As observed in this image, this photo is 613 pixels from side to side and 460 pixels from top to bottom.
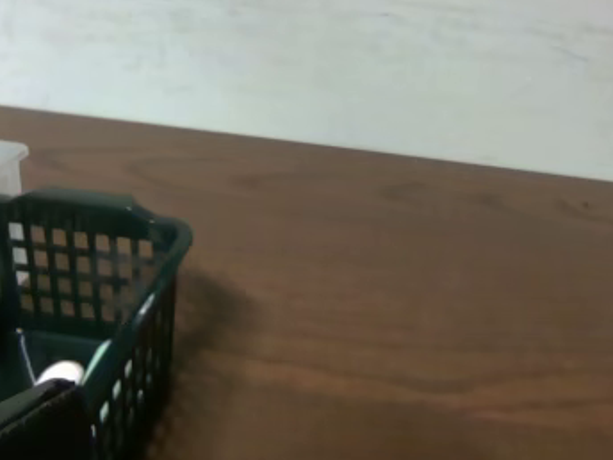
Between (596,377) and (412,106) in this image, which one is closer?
(596,377)

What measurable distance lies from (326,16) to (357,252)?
0.770 feet

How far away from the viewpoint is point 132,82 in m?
0.615

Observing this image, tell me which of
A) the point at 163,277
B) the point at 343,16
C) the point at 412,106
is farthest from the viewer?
the point at 412,106

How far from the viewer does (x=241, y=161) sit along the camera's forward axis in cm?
58.1

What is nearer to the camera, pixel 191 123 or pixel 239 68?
pixel 239 68

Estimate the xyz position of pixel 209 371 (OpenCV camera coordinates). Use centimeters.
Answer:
(-5.5, 8.1, 34.0)

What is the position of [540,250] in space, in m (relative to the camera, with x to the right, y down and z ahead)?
(0.197, 0.017, 0.471)

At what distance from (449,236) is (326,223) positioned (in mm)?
105

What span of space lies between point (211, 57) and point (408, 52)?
196mm

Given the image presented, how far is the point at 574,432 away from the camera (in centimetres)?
31.0

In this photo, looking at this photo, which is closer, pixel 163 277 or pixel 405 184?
pixel 163 277

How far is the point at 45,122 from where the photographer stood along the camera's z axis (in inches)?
24.78

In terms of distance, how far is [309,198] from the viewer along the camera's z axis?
20.64 inches

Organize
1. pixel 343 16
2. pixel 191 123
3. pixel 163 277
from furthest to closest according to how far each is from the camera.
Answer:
pixel 191 123
pixel 343 16
pixel 163 277

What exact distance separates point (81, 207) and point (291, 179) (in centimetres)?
26.4

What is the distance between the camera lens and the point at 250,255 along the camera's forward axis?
44.1 cm

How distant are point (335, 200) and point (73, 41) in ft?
1.051

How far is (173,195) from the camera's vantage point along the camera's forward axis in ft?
1.680

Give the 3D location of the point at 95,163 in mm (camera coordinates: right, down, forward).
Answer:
(-195, -63, 556)

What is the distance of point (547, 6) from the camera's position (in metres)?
0.510

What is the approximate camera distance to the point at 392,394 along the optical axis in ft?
1.082

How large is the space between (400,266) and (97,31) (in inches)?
15.45
